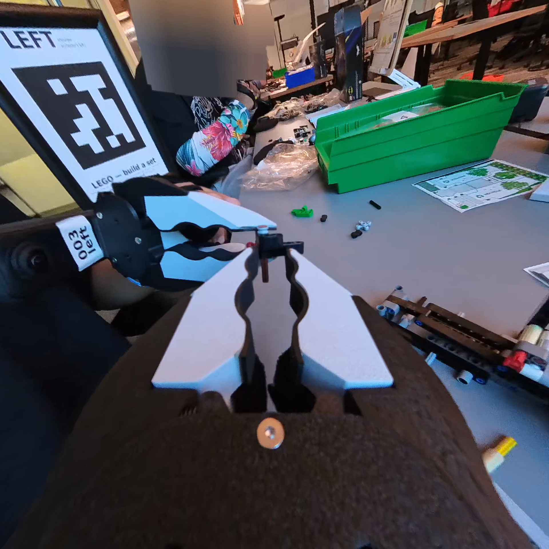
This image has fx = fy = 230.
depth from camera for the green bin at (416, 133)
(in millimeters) 375 mm
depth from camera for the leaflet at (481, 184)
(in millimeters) 359 mm
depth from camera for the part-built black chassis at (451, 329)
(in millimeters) 185 mm
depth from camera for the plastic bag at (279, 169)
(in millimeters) 580 mm
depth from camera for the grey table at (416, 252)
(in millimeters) 290 mm
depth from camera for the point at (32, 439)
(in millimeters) 175 mm
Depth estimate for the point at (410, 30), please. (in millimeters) 3442 mm
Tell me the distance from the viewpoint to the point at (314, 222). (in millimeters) 405 mm
